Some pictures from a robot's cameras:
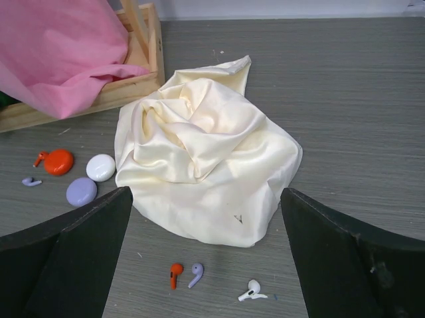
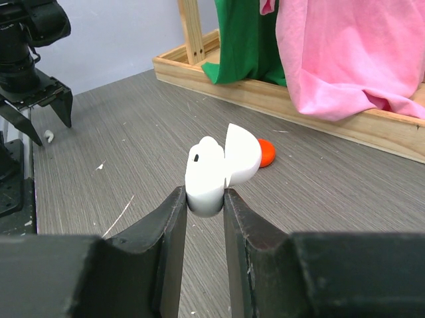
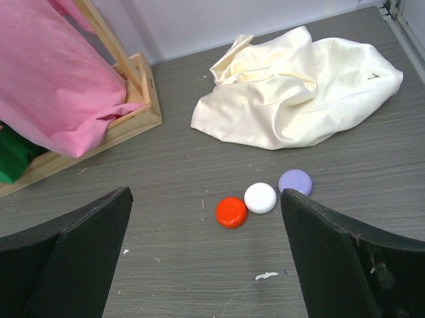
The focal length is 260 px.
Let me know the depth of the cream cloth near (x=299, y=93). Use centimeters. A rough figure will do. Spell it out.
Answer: forty-three centimetres
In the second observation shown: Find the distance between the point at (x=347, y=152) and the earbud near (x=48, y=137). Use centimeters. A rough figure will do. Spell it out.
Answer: fifty-two centimetres
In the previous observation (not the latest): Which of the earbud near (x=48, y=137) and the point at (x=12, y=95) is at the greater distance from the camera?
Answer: the earbud near (x=48, y=137)
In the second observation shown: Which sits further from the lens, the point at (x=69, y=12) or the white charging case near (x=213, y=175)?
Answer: the point at (x=69, y=12)
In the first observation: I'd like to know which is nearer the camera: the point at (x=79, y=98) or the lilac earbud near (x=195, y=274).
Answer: the lilac earbud near (x=195, y=274)
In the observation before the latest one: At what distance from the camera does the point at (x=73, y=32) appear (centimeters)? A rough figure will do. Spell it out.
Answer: sixty centimetres
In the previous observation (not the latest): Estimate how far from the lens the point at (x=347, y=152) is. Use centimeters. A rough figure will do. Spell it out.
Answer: thirty-six centimetres
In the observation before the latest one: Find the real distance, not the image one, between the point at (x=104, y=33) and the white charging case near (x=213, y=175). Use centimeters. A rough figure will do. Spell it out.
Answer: sixty-five centimetres
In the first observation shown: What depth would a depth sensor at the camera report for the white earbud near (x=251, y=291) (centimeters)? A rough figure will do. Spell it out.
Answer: thirty-three centimetres
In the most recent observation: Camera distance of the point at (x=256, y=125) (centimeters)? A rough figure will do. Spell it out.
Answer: forty-six centimetres
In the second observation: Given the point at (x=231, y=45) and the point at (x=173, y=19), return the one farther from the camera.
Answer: the point at (x=173, y=19)
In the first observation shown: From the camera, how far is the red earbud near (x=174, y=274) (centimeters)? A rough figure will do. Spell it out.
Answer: thirty-five centimetres
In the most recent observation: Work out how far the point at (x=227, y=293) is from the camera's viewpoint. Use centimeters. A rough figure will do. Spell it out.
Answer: thirty-six centimetres
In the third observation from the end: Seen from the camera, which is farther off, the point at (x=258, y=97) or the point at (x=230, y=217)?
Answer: the point at (x=258, y=97)
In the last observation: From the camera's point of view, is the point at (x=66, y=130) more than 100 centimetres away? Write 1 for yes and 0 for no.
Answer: 0
